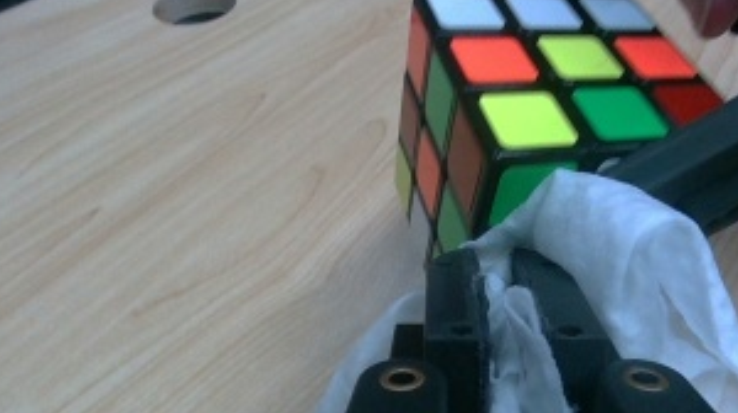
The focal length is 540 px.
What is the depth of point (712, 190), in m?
0.130
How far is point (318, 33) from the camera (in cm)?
30.9
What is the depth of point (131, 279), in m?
0.204
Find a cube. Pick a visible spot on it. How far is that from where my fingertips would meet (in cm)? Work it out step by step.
Where the fingertips would meet: pixel (488, 313), depth ≈ 11.4 cm
Cube: pixel (549, 82), depth ≈ 14.0 cm
Ahead = object depth - fingertip depth = 14.0 - 11.4 = 2.6 cm
Right of the fingertips ≈ 1.8 cm
Down from the fingertips ≈ -5.9 cm
Straight-line distance = √(ahead² + right² + down²) = √(2.6² + 1.8² + (-5.9)²) = 6.7 cm
